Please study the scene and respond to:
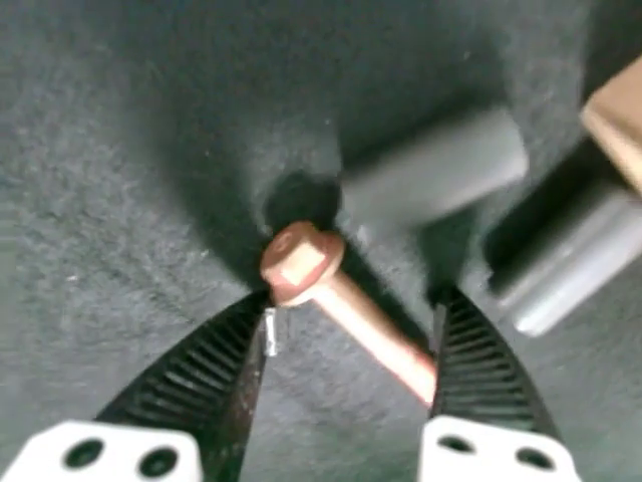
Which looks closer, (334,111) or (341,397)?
(334,111)

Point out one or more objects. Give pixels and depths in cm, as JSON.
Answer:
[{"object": "copper bolt", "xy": [346, 317], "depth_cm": 9.5}]

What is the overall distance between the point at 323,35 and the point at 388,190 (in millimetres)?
28

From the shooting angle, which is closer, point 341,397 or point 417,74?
point 417,74

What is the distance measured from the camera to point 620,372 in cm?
11.2

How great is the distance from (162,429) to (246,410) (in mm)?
22

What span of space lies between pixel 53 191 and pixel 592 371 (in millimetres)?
131

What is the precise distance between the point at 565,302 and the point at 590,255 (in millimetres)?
11

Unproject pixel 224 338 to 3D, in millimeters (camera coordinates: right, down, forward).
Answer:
(-18, 22, 95)

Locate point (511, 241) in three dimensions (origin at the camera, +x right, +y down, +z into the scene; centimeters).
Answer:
(4.0, 0.1, 9.2)

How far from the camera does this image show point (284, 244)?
3.56 inches

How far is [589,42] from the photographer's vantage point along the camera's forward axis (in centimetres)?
7.0

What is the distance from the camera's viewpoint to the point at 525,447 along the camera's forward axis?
72 millimetres

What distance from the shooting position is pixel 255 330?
3.80 inches

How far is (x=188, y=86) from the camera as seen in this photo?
80 millimetres

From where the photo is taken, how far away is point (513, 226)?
90 millimetres

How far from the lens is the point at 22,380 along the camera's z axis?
12.7 centimetres
